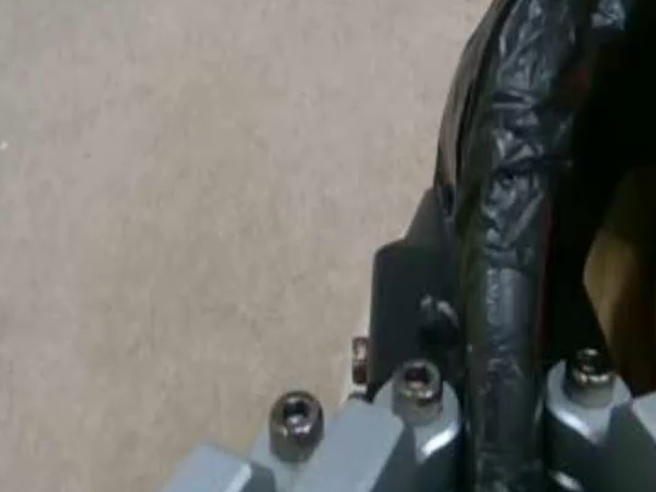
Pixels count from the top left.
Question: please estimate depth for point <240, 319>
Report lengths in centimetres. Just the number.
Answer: 52.1

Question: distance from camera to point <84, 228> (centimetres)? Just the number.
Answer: 61.7

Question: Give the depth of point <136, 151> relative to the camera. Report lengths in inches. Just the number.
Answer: 25.7

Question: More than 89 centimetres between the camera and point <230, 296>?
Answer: no

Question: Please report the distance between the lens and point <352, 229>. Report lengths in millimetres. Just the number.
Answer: 540

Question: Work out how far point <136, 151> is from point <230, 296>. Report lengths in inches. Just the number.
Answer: 7.8

